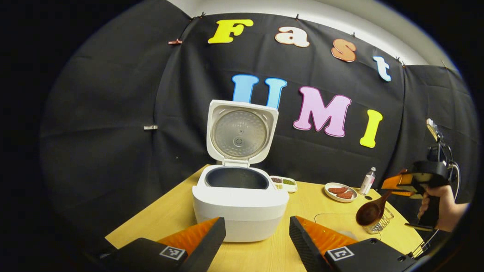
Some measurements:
Q: What's the lid at pixel [241, 121]'s width, in cm?
A: 23.3 cm
Q: For this image, determine the depth of the lid at pixel [241, 121]. [cm]
A: 49.2 cm
